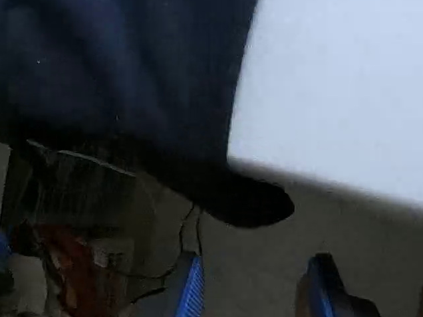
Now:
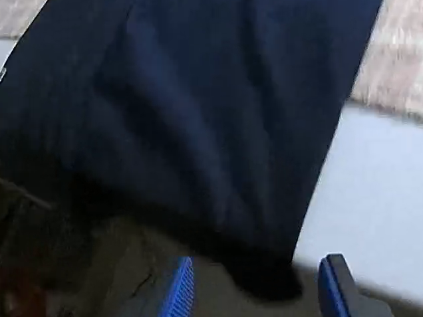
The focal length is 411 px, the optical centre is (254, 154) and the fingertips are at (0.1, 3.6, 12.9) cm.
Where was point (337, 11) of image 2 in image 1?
out of view
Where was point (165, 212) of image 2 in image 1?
[86, 126]
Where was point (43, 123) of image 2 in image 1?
out of view
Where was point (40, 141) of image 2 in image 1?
out of view
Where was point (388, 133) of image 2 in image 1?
out of view
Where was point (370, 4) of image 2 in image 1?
out of view
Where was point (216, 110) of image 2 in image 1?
out of view
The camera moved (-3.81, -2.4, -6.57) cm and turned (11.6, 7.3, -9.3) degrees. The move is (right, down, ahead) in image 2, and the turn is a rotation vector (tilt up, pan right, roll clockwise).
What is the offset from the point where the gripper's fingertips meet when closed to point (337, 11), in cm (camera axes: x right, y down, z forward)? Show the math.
In image 1: out of view, so can't triangulate
Depth: about 19.8 cm
Right of the camera: about 4.2 cm
Down from the camera: about -7.3 cm
From the fingertips = (right, down, depth) - fingertips = (4.2, -7.3, 19.8) - (0.1, 3.6, 12.9) = (4.1, -10.9, 6.9) cm
Between the fingers? no
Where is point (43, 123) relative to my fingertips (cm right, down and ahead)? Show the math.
In image 1: out of view, so can't triangulate
Depth: about 25.0 cm
Right of the camera: about -14.2 cm
Down from the camera: about -2.1 cm
From the fingertips = (right, down, depth) - fingertips = (-14.2, -2.1, 25.0) - (0.1, 3.6, 12.9) = (-14.3, -5.7, 12.1) cm
Between the fingers? no
